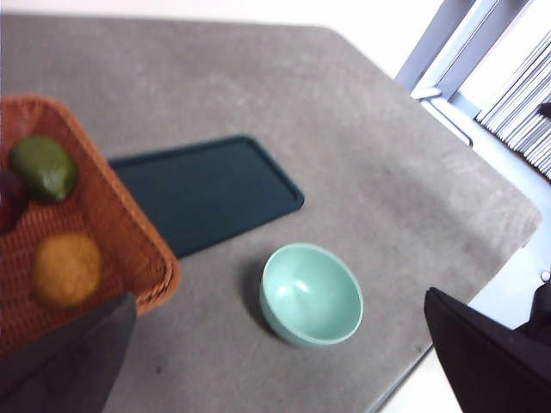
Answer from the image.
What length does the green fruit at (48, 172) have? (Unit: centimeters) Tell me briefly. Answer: About 7.3 centimeters, I think.
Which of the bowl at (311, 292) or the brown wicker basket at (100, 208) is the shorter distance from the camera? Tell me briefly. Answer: The brown wicker basket, I think.
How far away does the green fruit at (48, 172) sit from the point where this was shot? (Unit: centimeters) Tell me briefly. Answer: The green fruit at (48, 172) sits about 38.8 centimeters away.
